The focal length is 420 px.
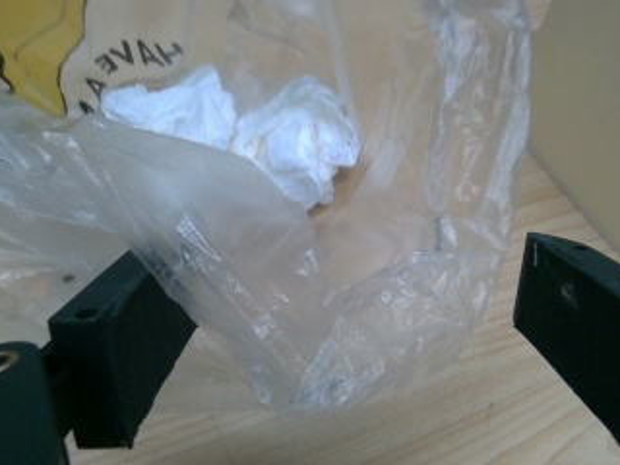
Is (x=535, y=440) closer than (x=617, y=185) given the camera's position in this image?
Yes

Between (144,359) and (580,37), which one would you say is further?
(580,37)

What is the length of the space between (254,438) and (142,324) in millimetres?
100

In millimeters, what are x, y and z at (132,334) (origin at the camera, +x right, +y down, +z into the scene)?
(-30, 17, 72)

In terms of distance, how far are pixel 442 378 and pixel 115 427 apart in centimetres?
13.6

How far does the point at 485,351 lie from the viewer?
0.18 meters

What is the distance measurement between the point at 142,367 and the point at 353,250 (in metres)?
0.13

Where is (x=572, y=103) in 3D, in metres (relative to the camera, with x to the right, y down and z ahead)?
(0.136, -0.067, 0.215)

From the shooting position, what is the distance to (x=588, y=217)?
0.727 ft

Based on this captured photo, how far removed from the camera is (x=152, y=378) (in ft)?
0.26

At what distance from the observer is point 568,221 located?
0.22 m

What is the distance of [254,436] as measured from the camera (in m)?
0.16

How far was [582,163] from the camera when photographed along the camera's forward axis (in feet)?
0.72

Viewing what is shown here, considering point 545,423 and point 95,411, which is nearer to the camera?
point 95,411

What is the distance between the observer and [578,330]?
76mm

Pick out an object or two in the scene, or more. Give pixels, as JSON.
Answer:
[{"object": "tissues", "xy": [289, 136]}]

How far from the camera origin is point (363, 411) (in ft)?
0.53
